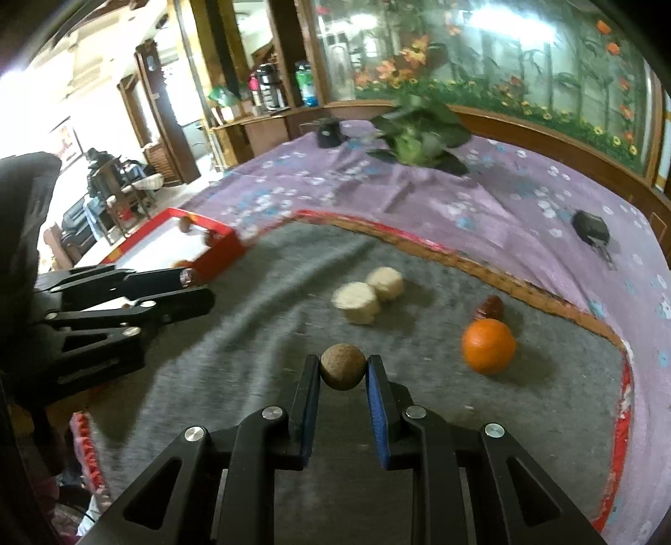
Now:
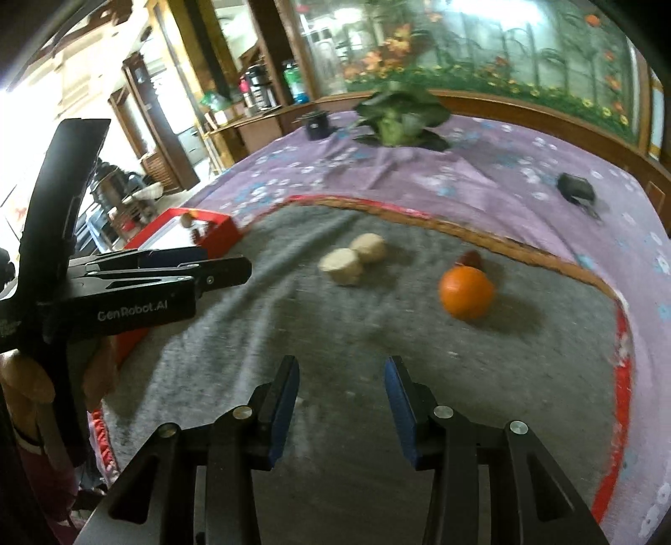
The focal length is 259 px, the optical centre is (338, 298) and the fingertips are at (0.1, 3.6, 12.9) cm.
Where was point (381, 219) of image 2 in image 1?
[398, 250]
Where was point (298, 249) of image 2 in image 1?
[307, 275]
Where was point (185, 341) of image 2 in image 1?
[181, 367]
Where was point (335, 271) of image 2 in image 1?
[350, 310]
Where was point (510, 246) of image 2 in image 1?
[529, 291]
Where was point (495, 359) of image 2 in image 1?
[509, 413]
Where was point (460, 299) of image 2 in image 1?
[485, 355]
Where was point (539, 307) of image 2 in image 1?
[554, 360]
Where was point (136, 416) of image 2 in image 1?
[128, 441]
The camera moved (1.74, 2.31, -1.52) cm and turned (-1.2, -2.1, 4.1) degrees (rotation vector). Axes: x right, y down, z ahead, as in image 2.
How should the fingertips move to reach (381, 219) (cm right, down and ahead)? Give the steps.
In image 1: (398, 250)
Lens distortion: small
Corrected for the turn = (398, 250) rotated by (1.2, 2.1, -4.1) degrees = (405, 239)
Parallax in x = 405 - 381 = 24 px
Pixels from centre = 405 - 338 = 67 px
Depth = (focal length * move right - pixels from centre * move ahead) / parallax = (259 * 1.74 - 67 * (-1.52)) / 24 = (450.66 - (-101.84)) / 24 = 552.5 / 24 = 23.0 cm
Right of the camera ~ 3.9 cm
Down from the camera ~ -7.3 cm
Offset = (right, down, depth) - fingertips = (3.9, -7.3, 23.0) - (0.1, 3.6, 12.9) = (3.8, -10.9, 10.1) cm
Between the fingers? no
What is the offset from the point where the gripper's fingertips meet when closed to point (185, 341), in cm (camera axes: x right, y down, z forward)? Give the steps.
In image 1: (181, 367)
Lens distortion: too large to triangulate
Depth by eye ~ 19.5 cm
Right of the camera ~ -13.3 cm
Down from the camera ~ 3.7 cm
Offset = (right, down, depth) - fingertips = (-13.3, 3.7, 19.5) - (0.1, 3.6, 12.9) = (-13.4, 0.1, 6.6) cm
Between the fingers? no
